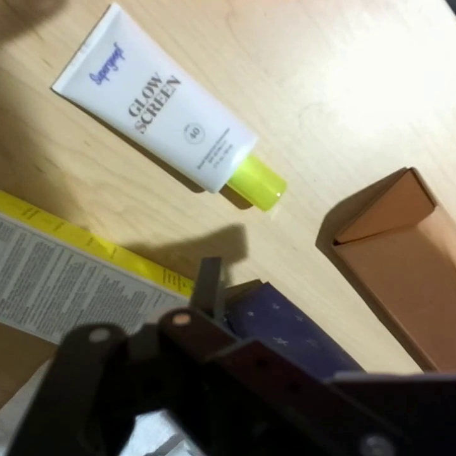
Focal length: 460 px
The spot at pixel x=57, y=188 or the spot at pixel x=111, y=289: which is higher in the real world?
spot at pixel x=111, y=289
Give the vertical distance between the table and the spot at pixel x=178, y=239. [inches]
0.0
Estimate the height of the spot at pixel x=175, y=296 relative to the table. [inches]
1.4
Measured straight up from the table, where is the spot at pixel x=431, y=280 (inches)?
1.9
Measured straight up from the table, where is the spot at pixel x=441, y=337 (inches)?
1.3
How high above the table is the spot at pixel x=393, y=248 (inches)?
1.8
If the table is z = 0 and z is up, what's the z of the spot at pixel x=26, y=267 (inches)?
1.5
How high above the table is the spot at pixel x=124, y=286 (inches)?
1.5
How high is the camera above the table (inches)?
10.6
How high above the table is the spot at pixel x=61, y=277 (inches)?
1.5
